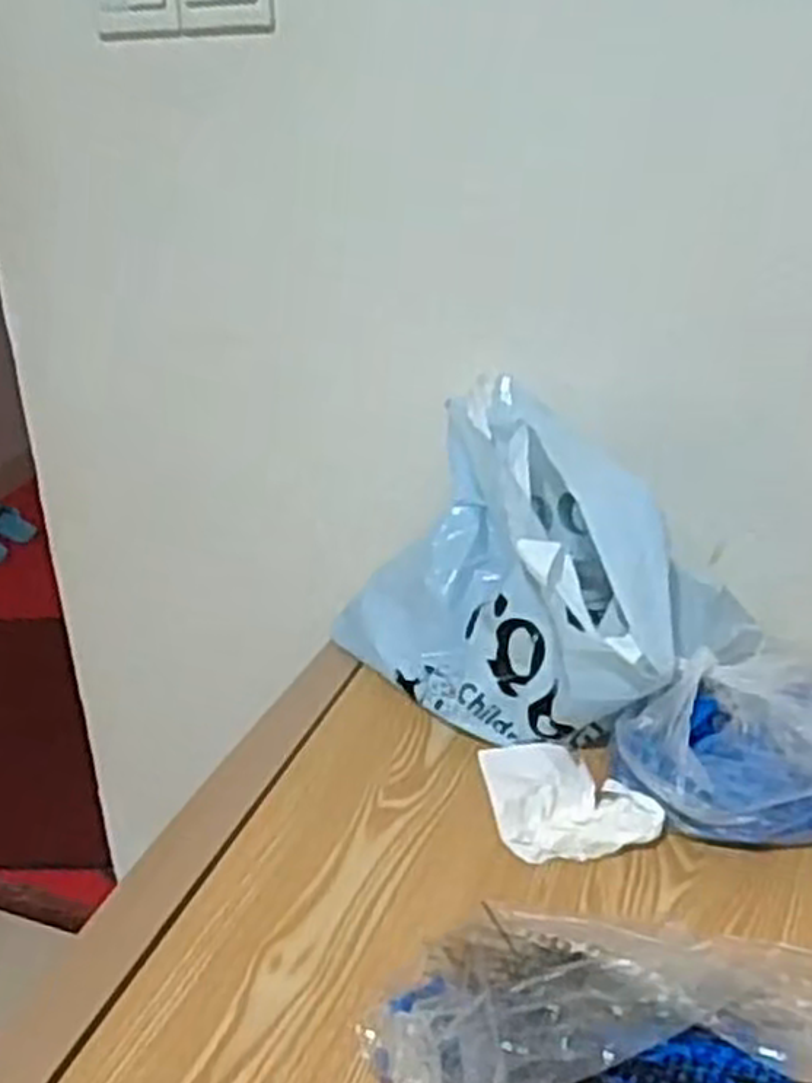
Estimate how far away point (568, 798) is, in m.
0.757
